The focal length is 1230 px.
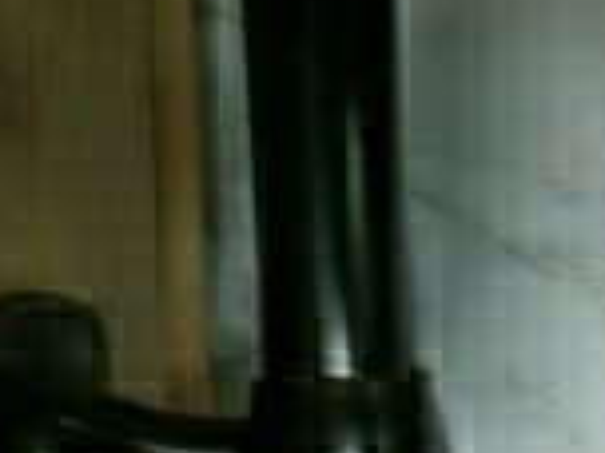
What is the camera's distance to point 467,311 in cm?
24.7

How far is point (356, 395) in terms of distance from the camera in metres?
0.159

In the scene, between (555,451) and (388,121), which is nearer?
(388,121)

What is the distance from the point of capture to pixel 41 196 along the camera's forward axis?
0.189m

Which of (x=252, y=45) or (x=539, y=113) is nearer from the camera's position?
(x=252, y=45)

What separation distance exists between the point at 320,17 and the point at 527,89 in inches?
3.63

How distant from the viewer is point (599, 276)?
24.0 centimetres

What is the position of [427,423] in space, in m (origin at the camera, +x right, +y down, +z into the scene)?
(0.016, 0.026, 0.161)

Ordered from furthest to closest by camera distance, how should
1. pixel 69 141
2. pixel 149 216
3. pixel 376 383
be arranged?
1. pixel 149 216
2. pixel 69 141
3. pixel 376 383

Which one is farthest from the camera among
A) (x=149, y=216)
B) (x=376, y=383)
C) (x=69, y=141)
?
(x=149, y=216)

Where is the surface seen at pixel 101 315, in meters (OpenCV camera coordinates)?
(-0.034, 0.015, 0.205)

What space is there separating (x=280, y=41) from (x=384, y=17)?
0.047 ft

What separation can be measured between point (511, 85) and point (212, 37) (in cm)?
6.4

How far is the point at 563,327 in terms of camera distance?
0.242 metres

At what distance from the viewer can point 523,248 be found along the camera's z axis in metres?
0.244

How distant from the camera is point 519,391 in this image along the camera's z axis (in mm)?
244

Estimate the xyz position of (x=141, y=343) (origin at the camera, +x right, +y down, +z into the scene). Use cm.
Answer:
(-2.9, 2.1, 22.1)

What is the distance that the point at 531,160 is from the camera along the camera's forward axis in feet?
0.801

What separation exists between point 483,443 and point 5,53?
0.123m

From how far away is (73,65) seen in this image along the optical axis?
20.3 centimetres

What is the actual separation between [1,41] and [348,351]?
0.070 m

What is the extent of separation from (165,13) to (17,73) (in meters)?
0.065

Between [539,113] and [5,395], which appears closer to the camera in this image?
[5,395]
